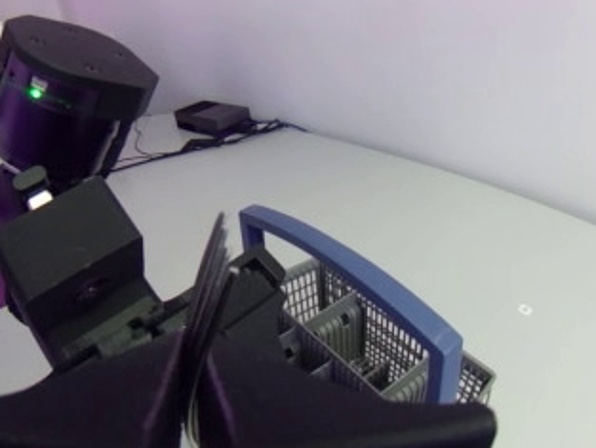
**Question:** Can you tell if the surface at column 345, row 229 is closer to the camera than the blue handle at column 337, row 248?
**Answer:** no

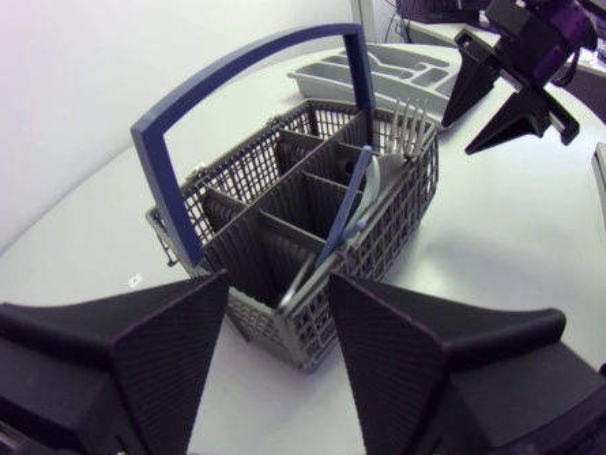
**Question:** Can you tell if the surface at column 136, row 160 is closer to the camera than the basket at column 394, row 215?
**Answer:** no

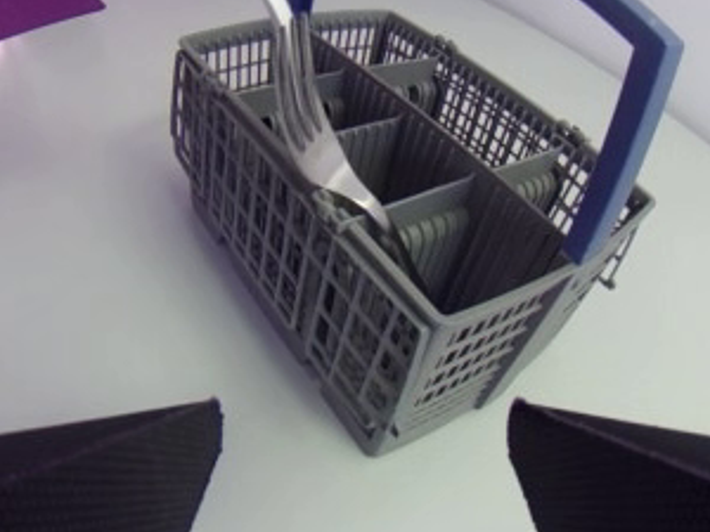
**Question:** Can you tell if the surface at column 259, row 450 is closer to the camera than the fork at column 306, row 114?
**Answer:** no

